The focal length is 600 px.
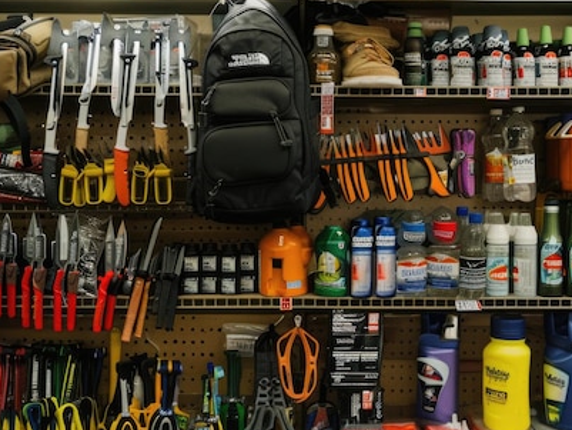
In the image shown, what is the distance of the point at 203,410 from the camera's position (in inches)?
89.7

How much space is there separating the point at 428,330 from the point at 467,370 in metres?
0.35

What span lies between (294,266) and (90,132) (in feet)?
3.50

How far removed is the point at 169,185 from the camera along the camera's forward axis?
218 cm

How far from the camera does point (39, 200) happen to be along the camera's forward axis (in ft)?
7.28

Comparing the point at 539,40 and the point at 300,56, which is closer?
the point at 300,56

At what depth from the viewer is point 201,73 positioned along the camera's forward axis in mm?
2214

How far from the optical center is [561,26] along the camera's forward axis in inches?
101

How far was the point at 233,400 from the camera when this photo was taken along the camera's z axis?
231 cm

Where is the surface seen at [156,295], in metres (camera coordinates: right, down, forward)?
(-0.47, 0.29, 2.20)

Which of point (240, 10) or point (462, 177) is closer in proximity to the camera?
point (240, 10)

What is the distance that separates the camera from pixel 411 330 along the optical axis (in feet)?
8.56

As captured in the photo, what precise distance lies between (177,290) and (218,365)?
0.56m

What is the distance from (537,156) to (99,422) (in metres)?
2.09

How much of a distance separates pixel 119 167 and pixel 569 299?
167cm

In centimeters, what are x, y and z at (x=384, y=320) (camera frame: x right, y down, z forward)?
(42, 45, 261)

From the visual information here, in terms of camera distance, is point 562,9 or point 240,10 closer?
point 240,10

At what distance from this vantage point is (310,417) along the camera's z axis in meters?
2.33

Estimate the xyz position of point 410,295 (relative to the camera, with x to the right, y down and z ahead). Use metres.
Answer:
(0.46, 0.29, 2.21)

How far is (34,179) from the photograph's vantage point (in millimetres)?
2206

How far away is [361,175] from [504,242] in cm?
59
